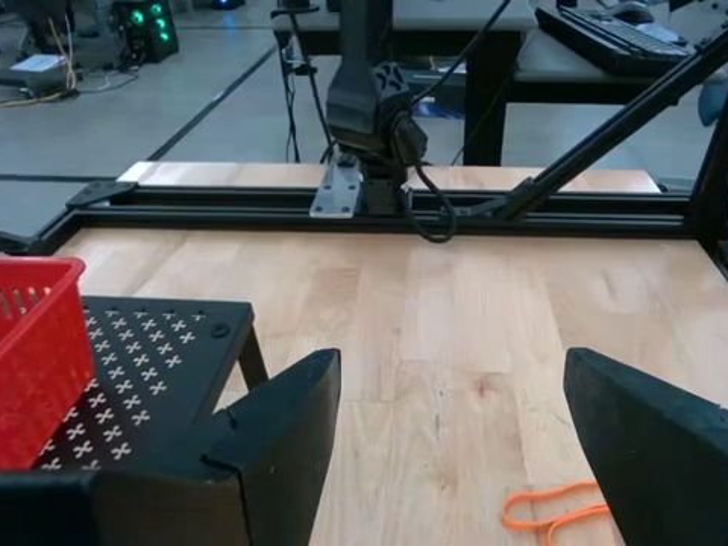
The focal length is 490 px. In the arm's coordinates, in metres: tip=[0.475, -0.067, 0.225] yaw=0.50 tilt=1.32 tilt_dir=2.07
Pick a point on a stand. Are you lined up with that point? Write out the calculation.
Stand: pixel (147, 372)
Going straight down, the gripper lands: below the picture
Offset right in the picture ≈ -0.131 m
Offset up in the picture ≈ 0.082 m
Picture right, in the arm's axes = (cos(yaw), sin(yaw)) = (cos(0.50), sin(0.50)) = (0.878, 0.479)
Picture up, in the arm's axes = (-sin(yaw), cos(yaw)) = (-0.479, 0.878)
Move = offset right × picture right + offset up × picture up = -0.131 × (0.878, 0.479) + 0.082 × (-0.479, 0.878) = (-0.154, 0.009) m
New position = tip + move = (0.475, -0.067) + (-0.154, 0.009) = (0.321, -0.058) m
Distance to move = √((-0.154)² + 0.009²) = 0.154 m
Lined up (within 0.02 m)? 0.154 ≥ 0.02, so no
